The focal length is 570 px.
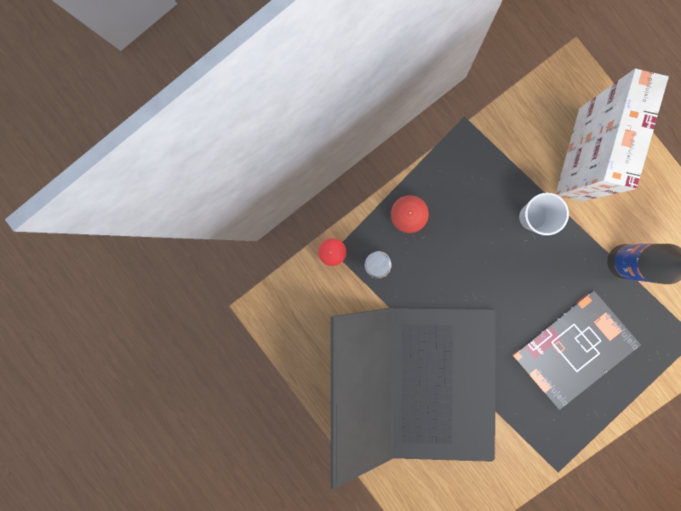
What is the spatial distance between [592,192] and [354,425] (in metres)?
0.658

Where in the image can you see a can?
(378, 264)

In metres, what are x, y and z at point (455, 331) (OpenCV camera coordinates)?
(0.255, 0.168, 1.249)

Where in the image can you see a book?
(576, 349)

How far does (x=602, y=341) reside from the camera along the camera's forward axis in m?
1.222

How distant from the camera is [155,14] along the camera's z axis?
2.148 metres

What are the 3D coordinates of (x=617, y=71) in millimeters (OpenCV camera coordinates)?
(1007, -670, 2057)

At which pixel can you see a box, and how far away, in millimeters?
[612, 138], 975 millimeters

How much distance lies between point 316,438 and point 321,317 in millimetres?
1045

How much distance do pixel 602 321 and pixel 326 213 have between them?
1.156m

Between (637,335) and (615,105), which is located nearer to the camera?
(615,105)

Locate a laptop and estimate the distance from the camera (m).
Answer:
(411, 387), 1.258 m

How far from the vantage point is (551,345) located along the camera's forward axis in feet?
4.038

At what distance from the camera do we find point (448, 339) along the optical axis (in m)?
1.250

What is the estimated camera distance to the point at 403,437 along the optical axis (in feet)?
4.137

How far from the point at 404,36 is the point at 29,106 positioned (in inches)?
68.69

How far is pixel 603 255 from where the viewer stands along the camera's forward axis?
4.044ft

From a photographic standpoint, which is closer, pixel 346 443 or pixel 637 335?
pixel 346 443

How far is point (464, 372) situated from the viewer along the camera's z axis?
1.249 m

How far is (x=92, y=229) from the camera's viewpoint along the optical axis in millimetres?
936

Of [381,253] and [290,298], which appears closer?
[381,253]
